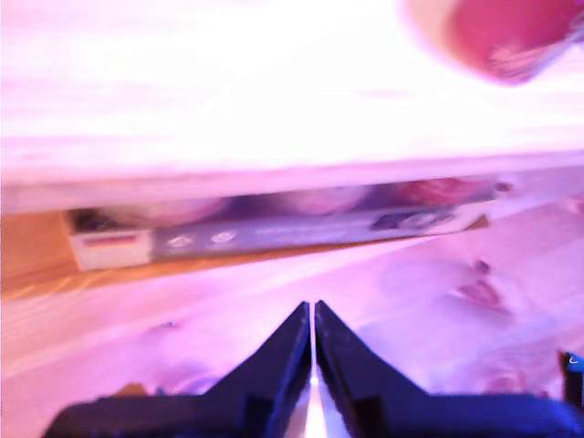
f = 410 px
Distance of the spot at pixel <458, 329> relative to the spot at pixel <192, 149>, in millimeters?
Approximately 263 mm
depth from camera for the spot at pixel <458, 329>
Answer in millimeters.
Approximately 332 mm
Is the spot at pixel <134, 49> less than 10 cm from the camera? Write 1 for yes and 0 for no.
0
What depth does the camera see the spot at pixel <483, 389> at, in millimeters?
Approximately 313 mm
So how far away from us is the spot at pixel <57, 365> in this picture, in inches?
Approximately 9.4 in
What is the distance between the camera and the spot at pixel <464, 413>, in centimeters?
Approximately 5.4 cm
